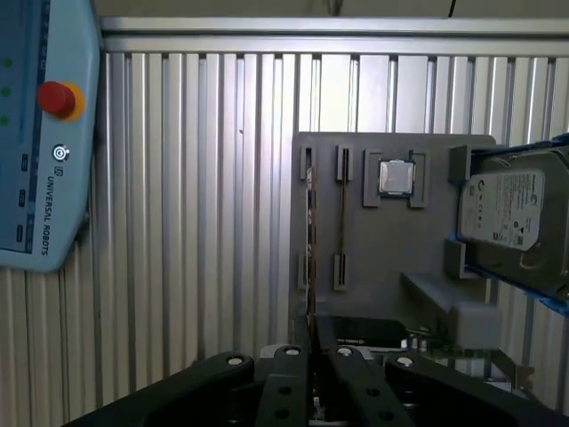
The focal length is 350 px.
Prompt: Work out which of the spot at (527, 205) and the spot at (361, 178) is closer to the camera.
Options: the spot at (361, 178) | the spot at (527, 205)
Response: the spot at (527, 205)

Prompt: Please compute the straight-line distance between the blue teach pendant at pixel (40, 133) and the spot at (436, 370).
Options: 183 mm | 394 mm | 845 mm
Response: 394 mm

Prompt: What's the depth to the blue teach pendant at pixel (40, 133)?
Options: 342 mm | 748 mm
Response: 342 mm

Prompt: Not the pixel distance, the real one: how far is the spot at (359, 175) from the spot at (554, 366)?
Options: 155 mm | 295 mm
Response: 295 mm

Prompt: is the spot at (465, 214) nearer to camera compared to the spot at (436, 370)
Options: No | Yes
Response: No

Prompt: What's the range from the camera to the spot at (404, 51)?
Options: 353 mm | 681 mm
Response: 353 mm

Prompt: If I drew a straight line from the spot at (404, 51) to the spot at (527, 205), how long would it be?
Options: 197 mm | 99 mm
Response: 197 mm

